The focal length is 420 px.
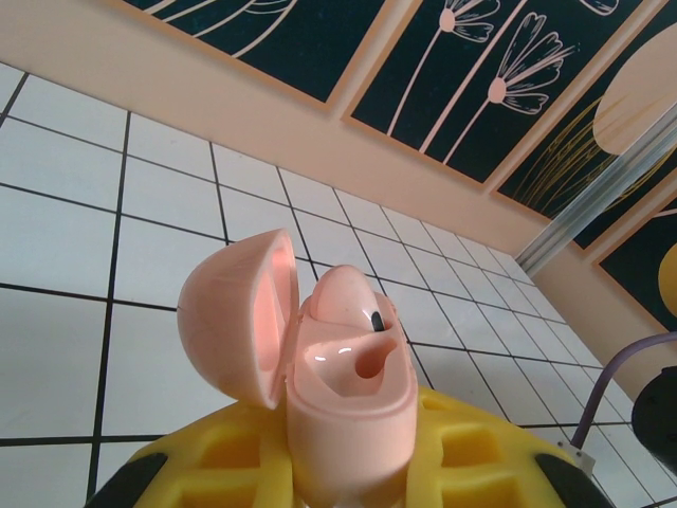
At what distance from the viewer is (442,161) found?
2.276 feet

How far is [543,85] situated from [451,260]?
0.310 meters

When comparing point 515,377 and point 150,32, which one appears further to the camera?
point 515,377

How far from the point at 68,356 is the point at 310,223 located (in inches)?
12.95

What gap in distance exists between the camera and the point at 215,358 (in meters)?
0.070

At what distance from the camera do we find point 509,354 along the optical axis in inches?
22.59

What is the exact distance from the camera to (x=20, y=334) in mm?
243

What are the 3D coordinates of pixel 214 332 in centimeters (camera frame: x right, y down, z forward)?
(-2.1, 1.3, 7.1)

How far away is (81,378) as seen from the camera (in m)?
0.244

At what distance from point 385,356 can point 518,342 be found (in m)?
0.609

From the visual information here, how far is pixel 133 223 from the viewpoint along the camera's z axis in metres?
0.361

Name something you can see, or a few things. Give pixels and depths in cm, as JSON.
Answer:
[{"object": "salmon-pink charging case", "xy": [349, 407], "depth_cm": 6.3}]

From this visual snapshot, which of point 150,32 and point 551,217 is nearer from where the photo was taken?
point 150,32

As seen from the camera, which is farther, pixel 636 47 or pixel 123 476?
pixel 636 47

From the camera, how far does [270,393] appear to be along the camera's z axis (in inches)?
2.77

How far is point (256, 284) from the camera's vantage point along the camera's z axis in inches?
2.82

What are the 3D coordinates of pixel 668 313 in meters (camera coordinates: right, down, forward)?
(0.587, 0.102, 0.733)

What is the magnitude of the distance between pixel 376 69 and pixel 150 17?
0.897ft
